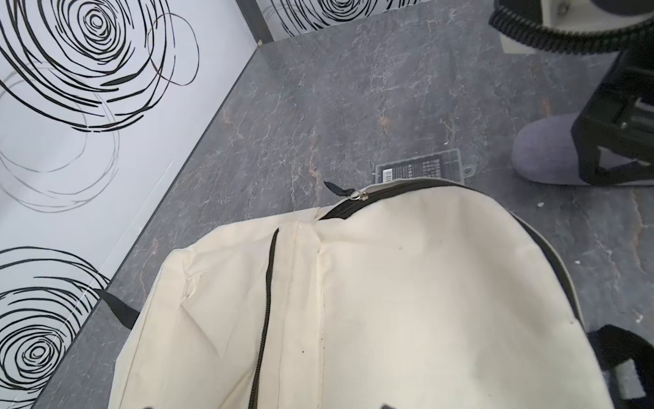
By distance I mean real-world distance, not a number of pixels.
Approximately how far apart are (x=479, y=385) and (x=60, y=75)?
63.4cm

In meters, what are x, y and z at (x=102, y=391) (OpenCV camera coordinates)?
(-0.299, 0.233, 0.378)

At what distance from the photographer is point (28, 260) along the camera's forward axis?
0.43 metres

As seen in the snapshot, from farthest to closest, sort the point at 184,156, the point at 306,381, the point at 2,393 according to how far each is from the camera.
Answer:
the point at 184,156
the point at 2,393
the point at 306,381

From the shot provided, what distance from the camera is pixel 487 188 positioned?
1.207 feet

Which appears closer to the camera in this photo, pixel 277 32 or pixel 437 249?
pixel 437 249

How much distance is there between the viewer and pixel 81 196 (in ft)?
1.62

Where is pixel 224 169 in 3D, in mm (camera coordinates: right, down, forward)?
(-182, -57, 558)

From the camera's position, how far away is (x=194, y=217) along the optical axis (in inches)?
20.22

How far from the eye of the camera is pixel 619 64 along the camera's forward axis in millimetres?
232

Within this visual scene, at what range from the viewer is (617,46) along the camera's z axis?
225 mm

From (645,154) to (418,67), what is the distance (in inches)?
13.05

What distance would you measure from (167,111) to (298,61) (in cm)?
27.3

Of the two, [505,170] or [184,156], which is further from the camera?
[184,156]

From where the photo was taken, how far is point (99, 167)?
0.52 meters

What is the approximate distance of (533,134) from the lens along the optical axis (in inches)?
13.64

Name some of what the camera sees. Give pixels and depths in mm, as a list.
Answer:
- lavender pencil case [540, 148]: 335 mm
- cream backpack [413, 318]: 259 mm

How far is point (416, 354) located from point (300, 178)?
285 mm
